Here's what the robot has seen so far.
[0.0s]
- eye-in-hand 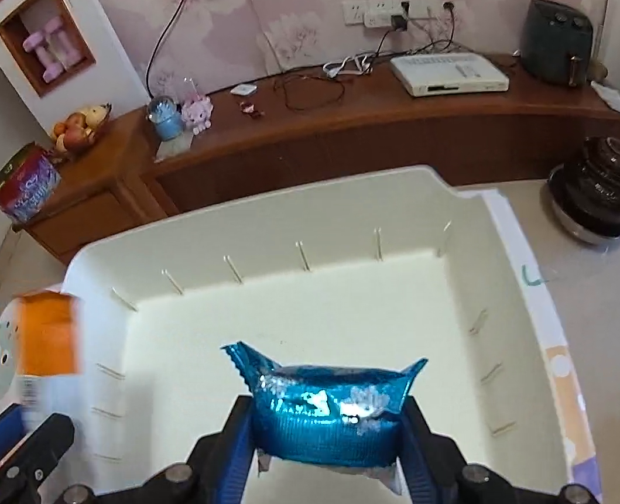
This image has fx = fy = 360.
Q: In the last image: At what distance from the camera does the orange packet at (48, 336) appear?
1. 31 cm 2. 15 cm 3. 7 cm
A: 2
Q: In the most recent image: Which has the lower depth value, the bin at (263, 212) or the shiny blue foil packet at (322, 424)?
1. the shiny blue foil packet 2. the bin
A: 1
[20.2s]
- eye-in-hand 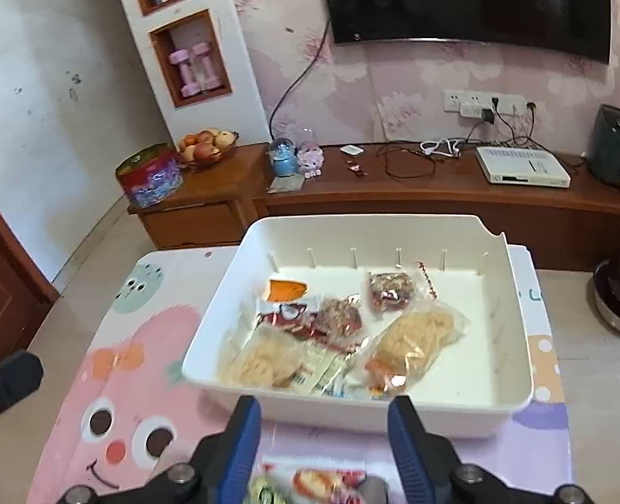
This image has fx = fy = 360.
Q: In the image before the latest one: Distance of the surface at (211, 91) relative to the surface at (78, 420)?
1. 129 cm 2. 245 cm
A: 1
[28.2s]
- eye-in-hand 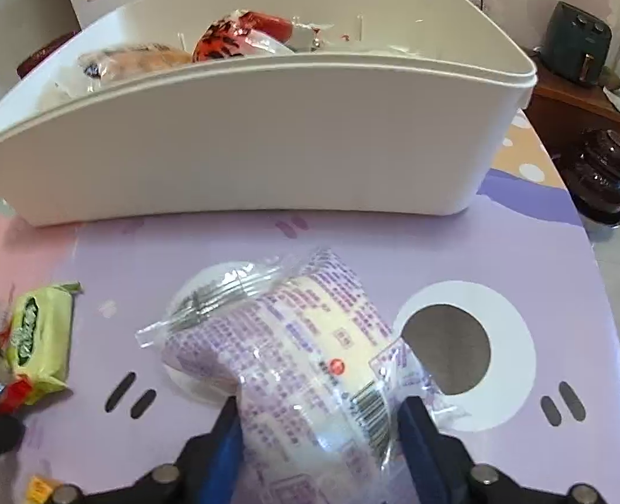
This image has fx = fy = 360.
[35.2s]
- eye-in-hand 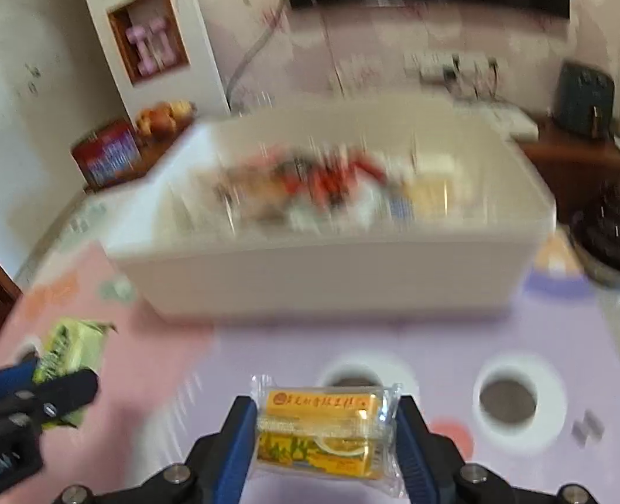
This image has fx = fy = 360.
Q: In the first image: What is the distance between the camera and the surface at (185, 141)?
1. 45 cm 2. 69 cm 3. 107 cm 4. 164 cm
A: 3
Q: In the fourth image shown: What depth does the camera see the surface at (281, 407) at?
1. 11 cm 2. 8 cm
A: 1
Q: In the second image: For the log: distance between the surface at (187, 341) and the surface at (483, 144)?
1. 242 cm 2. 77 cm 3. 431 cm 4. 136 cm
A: 4
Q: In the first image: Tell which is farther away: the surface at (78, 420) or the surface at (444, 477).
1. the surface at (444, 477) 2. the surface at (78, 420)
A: 2
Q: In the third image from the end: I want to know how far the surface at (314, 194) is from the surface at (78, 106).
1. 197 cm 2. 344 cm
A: 1
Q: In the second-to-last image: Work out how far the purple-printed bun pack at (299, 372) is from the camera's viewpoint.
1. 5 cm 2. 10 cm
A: 2
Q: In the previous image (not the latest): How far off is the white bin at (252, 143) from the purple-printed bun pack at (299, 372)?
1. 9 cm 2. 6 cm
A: 1
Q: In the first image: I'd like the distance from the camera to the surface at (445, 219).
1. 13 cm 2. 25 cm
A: 2
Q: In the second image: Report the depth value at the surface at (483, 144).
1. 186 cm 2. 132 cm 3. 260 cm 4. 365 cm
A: 2
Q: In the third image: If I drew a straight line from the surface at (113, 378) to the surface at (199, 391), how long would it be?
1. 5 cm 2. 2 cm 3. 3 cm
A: 1
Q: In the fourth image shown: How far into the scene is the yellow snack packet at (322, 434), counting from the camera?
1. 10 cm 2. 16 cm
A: 1
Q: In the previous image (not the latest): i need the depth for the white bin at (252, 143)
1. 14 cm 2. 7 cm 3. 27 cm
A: 1
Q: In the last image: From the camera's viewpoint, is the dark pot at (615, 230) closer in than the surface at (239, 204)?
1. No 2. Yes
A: 1
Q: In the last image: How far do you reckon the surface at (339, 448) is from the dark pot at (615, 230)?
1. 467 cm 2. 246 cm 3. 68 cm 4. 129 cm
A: 4
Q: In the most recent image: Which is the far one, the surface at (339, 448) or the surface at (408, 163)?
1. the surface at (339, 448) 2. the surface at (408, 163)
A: 2
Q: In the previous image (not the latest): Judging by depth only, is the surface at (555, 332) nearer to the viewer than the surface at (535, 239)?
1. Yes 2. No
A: 1
